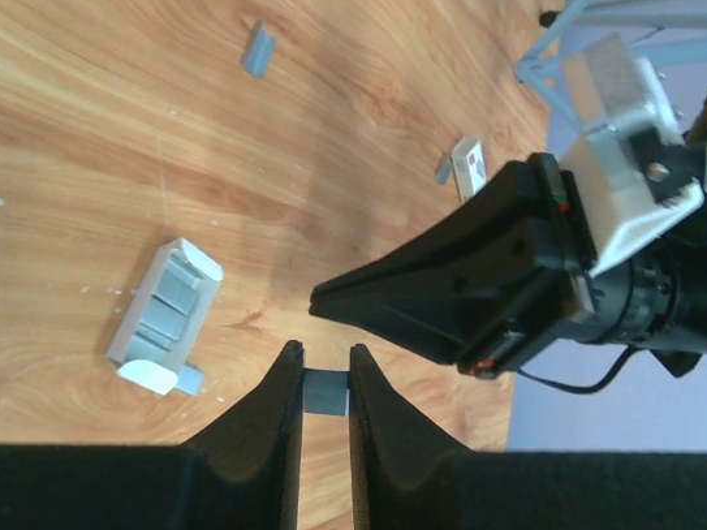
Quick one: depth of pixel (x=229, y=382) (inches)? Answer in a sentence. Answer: Pixel (x=229, y=382) appears at a camera distance of 11.8 in.
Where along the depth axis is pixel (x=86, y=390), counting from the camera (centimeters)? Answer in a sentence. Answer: Pixel (x=86, y=390) is at a depth of 22.9 cm.
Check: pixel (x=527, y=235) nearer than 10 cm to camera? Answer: No.
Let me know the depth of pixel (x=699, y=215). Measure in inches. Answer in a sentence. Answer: Measured from the camera, pixel (x=699, y=215) is 9.9 in away.
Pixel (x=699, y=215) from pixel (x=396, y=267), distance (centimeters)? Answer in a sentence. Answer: The distance of pixel (x=699, y=215) from pixel (x=396, y=267) is about 13.4 cm.
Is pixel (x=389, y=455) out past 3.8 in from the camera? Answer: No.
